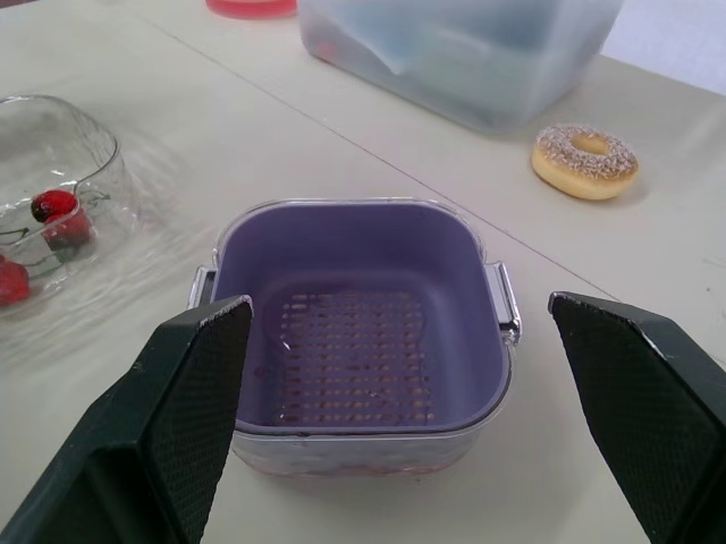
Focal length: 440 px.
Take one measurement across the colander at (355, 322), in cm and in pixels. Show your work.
Physical size ≈ 14.9 cm
Opposite edges: (353, 200), (359, 471)
Size in pixels = sqrt((359 - 353)^2 + (471 - 200)^2) = 271 px
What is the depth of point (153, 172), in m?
0.40
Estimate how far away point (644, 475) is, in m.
0.07
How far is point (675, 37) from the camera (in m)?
0.56
